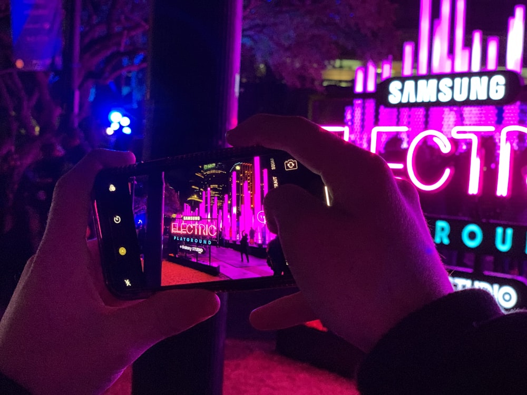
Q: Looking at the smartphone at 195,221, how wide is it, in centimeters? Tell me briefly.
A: The width of the smartphone at 195,221 is 8.4 cm.
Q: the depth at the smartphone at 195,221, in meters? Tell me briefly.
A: From the lens, the smartphone at 195,221 is about 0.418 m away.
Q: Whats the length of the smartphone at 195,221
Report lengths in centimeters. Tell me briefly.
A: At its longest, the smartphone at 195,221 measures roughly 14.3 cm.
